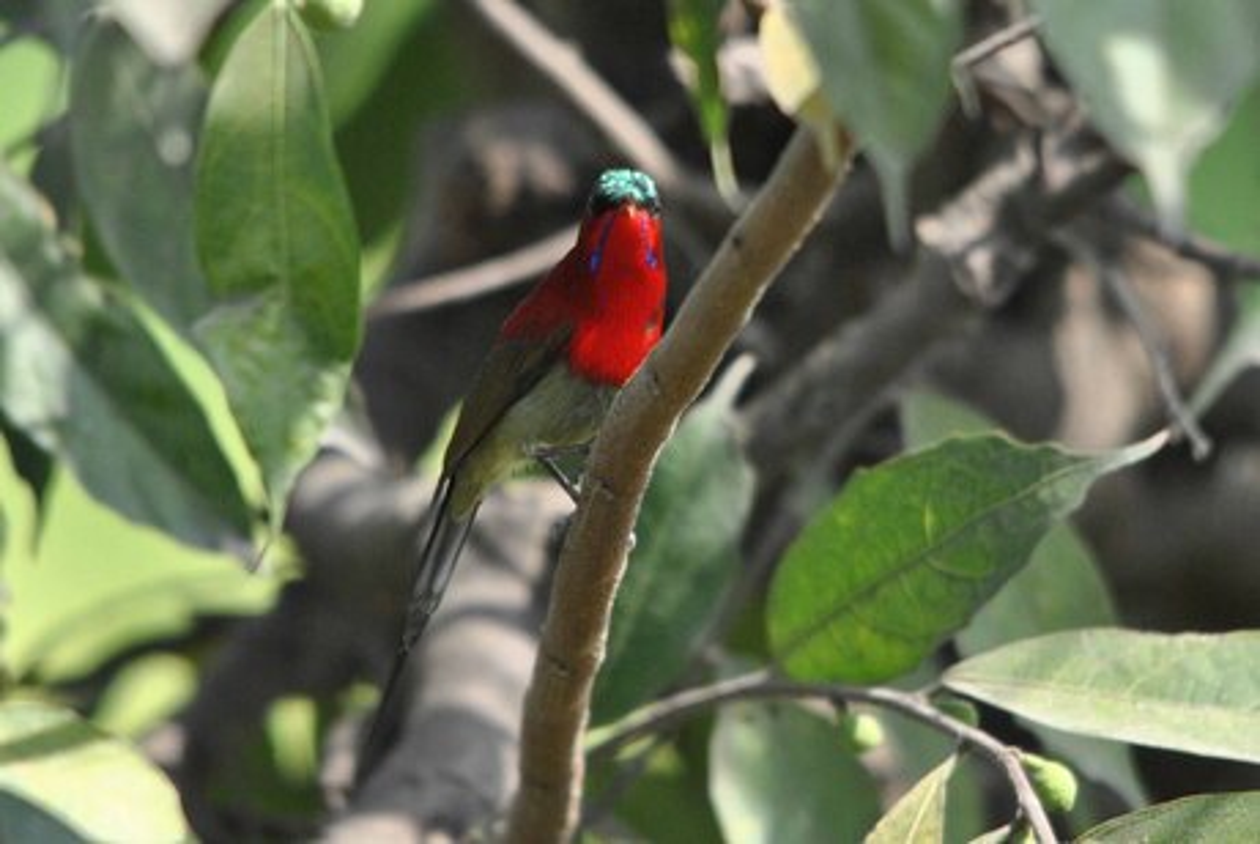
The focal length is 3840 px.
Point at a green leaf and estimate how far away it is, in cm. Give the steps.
Location: (1034, 596)
Edges: (929, 393), (1132, 804)
Size in the image = √((1132 - 929)² + (804 - 393)²) = 458 px
Physical size ≈ 8.9 cm
Depth = focal length × physical size / size in the image = 3840 × 8.9 / 458 = 74.6 cm
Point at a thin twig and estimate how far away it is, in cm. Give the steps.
Location: (1146, 341)
Edges: (1069, 231), (1209, 453)
Size in the image = √((1209 - 1069)² + (453 - 231)²) = 262 px
Physical size ≈ 5.6 cm
Depth = focal length × physical size / size in the image = 3840 × 5.6 / 262 = 82.1 cm
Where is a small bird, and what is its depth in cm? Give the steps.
Location: (546, 385)
Edges: (360, 779), (650, 182)
Size in the image = √((650 - 360)² + (779 - 182)²) = 664 px
Physical size ≈ 12.5 cm
Depth = focal length × physical size / size in the image = 3840 × 12.5 / 664 = 72.3 cm
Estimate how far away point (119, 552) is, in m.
1.005
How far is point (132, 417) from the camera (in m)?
0.687
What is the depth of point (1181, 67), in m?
0.489
